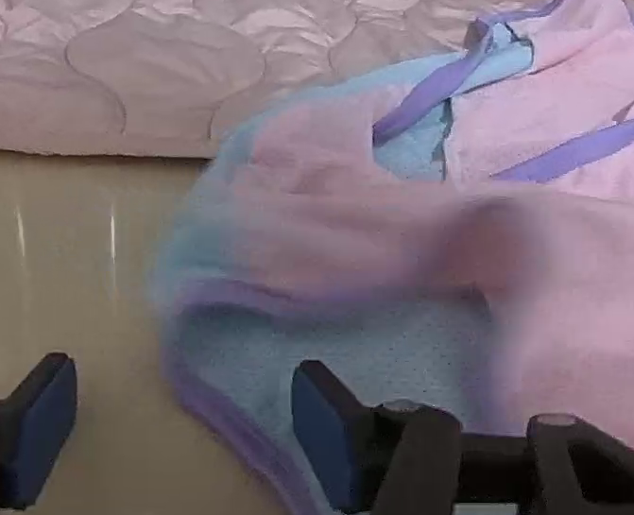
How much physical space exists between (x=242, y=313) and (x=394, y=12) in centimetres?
26.3

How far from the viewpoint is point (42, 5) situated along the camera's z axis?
315 millimetres

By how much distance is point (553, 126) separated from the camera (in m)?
0.309

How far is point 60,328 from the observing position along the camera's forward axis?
0.184 metres

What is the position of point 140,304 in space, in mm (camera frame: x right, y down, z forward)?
(-49, 14, 195)

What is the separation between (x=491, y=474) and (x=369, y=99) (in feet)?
0.645

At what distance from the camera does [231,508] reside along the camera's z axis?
0.155 meters

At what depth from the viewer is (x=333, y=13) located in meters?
0.371

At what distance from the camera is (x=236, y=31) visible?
1.070ft

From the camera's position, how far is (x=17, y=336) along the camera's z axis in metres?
0.179

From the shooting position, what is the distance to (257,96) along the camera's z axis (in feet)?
0.916

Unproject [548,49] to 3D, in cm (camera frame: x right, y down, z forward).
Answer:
(13.4, -11.3, 37.4)

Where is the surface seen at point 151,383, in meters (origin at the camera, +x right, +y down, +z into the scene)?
(-0.041, 0.032, 0.176)

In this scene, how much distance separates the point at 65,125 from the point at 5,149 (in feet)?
0.080

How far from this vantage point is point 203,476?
0.524 ft

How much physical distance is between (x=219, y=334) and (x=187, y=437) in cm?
2.9
